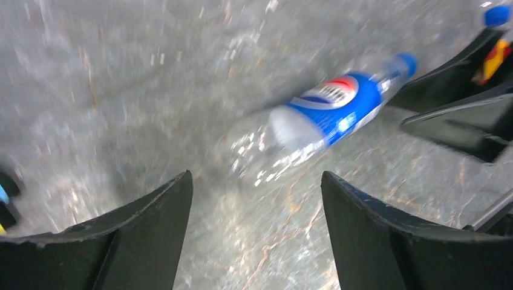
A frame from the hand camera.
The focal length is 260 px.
The bottle at <285, 139> less wide than 84 mm? (yes/no)

yes

I need to know which of the bottle at <285, 139> and the blue cap at <497, 15> is farther from the camera.

the blue cap

How far is the blue cap at <497, 15> from the bottle at <285, 139>?

about 434 mm

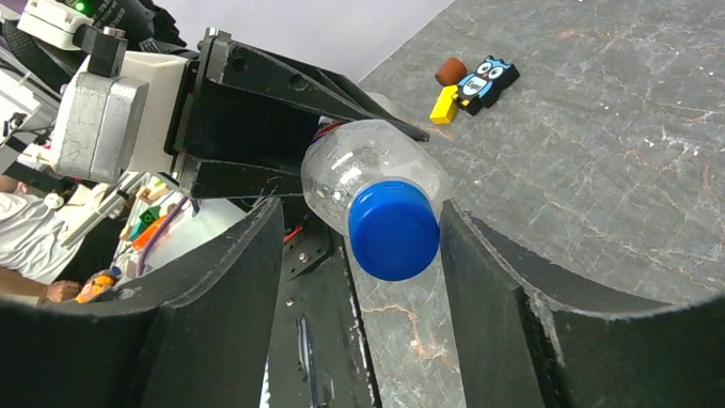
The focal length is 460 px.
The blue cap at <395, 234> less wide than 14 mm? (yes/no)

no

How far is the bottle at <400, 194> from the blue cap at <395, 234>?

about 13 mm

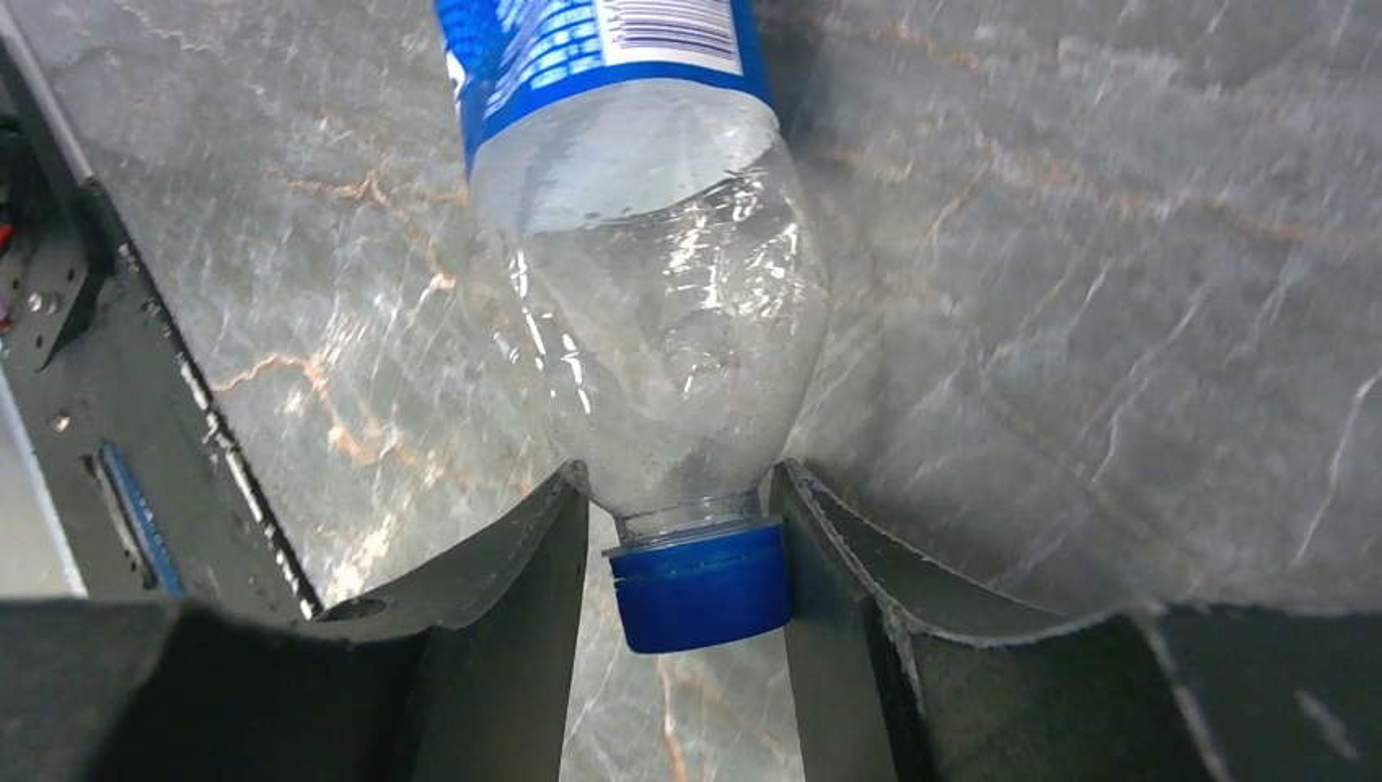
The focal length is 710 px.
How far is the bottle at <646, 302> from the blue cap at <703, 593>?

about 48 mm

